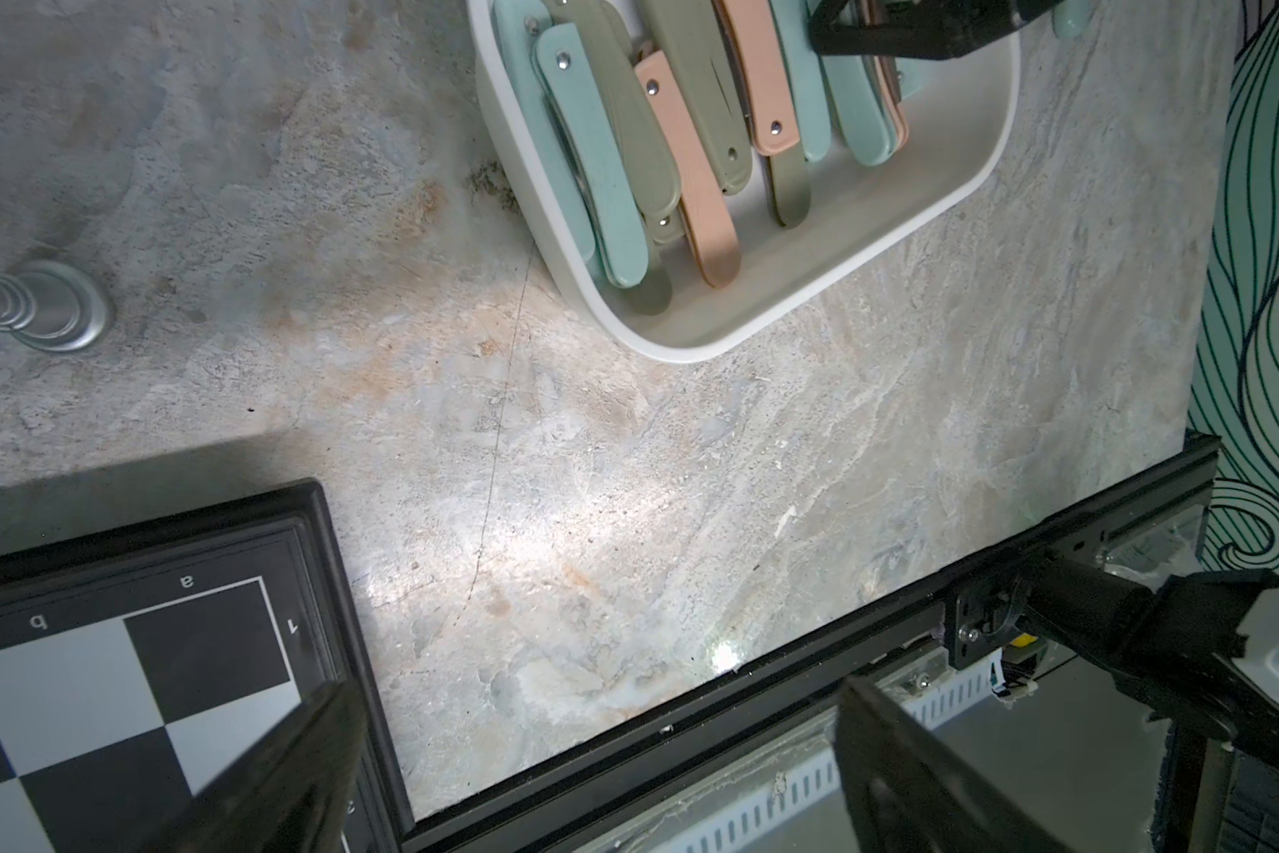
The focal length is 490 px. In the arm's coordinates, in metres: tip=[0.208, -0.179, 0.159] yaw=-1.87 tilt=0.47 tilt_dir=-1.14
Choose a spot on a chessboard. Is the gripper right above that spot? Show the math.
Chessboard: pixel (102, 673)
Where the gripper would land: (480, 488)
Gap right in the image ~ -0.129 m
Gap up in the image ~ -0.033 m
Image right, in the arm's axes = (cos(yaw), sin(yaw)) = (cos(-1.87), sin(-1.87)) = (-0.295, -0.956)
Image up, in the arm's axes = (-sin(yaw), cos(yaw)) = (0.956, -0.295)
Move = gap right * image right + gap up * image up = -0.129 * (-0.295, -0.956) + (-0.033) * (0.956, -0.295) = (0.007, 0.133) m
Target = tip + move = (0.208, -0.179) + (0.007, 0.133) = (0.215, -0.046) m
Distance to move = sqrt(0.007**2 + 0.133**2) = 0.133 m
Lined up (within 0.02 m)? 0.133 >= 0.02, so no
